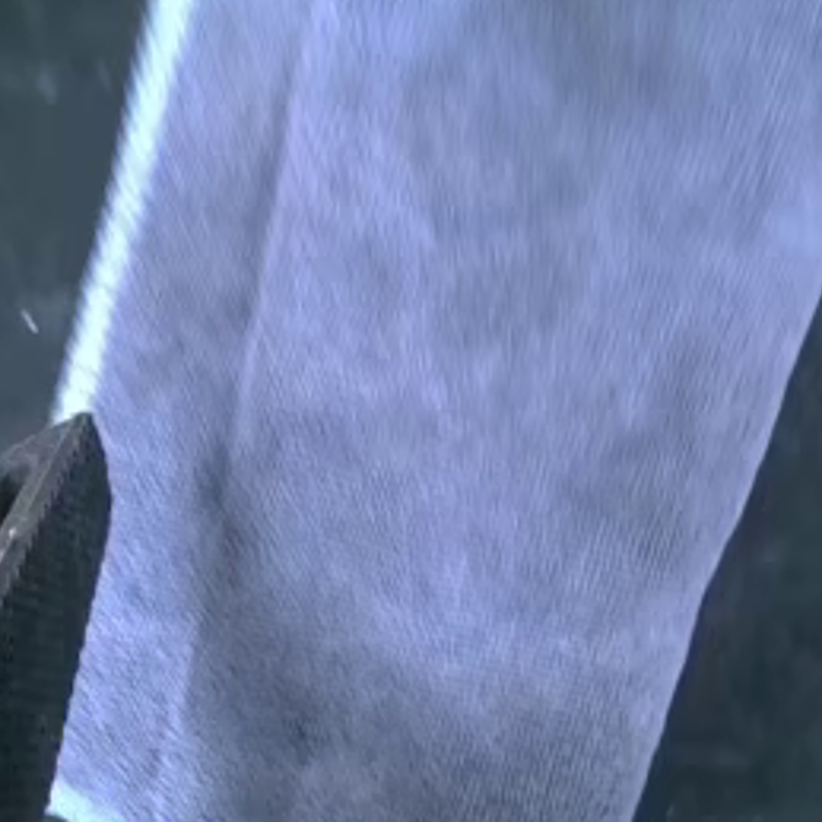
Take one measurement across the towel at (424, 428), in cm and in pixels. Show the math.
Physical size ≈ 10.6 cm
Edges: (70, 347), (744, 502)
Size in pixels = sqrt((744 - 70)^2 + (502 - 347)^2) = 692 px
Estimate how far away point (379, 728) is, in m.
0.152
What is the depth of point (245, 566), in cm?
15.0
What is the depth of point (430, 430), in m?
0.146
